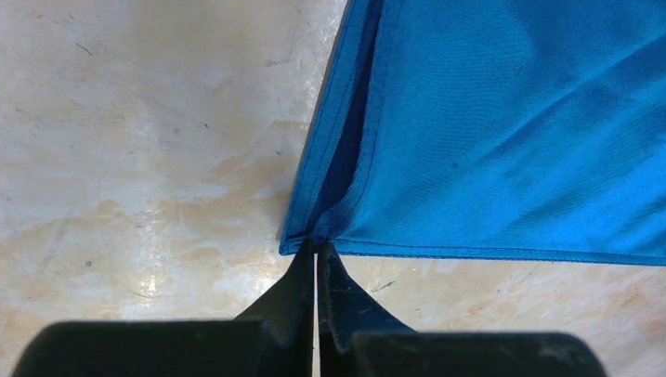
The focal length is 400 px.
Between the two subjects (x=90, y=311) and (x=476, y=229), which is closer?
(x=90, y=311)

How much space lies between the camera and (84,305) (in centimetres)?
14.1

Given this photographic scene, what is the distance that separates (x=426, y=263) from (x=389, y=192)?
0.174 ft

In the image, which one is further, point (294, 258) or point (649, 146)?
point (649, 146)

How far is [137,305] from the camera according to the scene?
0.149m

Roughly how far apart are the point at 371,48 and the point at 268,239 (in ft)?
0.245

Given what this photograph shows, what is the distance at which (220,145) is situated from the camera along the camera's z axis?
11.6cm

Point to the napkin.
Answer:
[512, 117]

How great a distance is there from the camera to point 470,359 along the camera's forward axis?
0.032 metres

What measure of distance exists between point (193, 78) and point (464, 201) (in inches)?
4.45

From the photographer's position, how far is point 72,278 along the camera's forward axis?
5.17 inches

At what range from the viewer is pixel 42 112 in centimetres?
9.6

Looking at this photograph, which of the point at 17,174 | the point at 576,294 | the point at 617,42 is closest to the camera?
the point at 17,174

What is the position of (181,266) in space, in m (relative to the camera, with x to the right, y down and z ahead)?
(-0.055, 0.028, 0.142)

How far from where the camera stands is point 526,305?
0.791 ft

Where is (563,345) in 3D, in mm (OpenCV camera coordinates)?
(19, 13, 33)

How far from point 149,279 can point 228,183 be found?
5.1 centimetres

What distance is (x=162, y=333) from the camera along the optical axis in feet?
0.106
